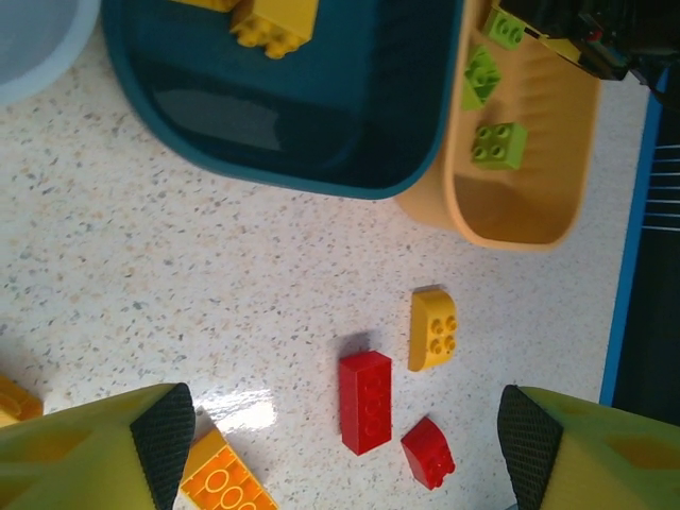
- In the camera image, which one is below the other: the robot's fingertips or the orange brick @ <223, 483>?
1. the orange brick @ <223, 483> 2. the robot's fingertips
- 1
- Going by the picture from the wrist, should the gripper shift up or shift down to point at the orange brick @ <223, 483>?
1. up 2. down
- 2
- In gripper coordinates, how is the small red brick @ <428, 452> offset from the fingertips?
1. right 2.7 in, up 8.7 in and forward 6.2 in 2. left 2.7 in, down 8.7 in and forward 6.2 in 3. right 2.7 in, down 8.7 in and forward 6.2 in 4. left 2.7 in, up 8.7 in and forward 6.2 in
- 3
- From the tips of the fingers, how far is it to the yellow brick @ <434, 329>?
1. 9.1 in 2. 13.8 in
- 1
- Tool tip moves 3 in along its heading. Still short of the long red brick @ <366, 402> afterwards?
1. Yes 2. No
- 1
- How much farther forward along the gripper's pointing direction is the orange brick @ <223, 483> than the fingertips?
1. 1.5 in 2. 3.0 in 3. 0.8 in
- 2
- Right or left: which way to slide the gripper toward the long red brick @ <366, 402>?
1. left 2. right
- 2
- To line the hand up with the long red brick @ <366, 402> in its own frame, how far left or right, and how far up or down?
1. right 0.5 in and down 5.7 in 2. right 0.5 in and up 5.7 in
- 1
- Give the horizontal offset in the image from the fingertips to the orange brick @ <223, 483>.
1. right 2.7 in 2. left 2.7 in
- 2
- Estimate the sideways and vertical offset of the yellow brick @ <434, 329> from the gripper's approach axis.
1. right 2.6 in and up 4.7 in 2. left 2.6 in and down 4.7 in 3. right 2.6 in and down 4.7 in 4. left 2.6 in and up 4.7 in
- 3
